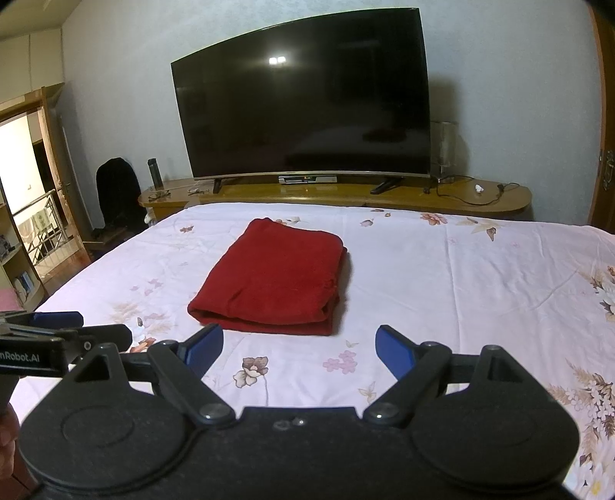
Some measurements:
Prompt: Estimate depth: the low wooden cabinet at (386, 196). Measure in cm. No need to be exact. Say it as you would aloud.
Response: one hundred two centimetres

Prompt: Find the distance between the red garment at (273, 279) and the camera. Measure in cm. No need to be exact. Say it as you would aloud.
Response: forty-six centimetres

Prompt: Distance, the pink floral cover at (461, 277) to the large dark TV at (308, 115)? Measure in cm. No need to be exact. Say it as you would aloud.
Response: ninety-one centimetres

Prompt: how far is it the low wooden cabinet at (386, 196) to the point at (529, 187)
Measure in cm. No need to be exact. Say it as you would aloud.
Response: seventy-eight centimetres

